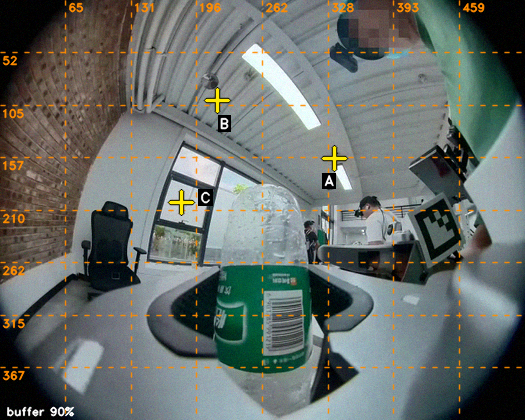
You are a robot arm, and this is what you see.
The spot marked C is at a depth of 1.95 meters.
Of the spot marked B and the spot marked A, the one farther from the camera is the spot marked A.
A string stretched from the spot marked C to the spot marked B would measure 1.76 meters.
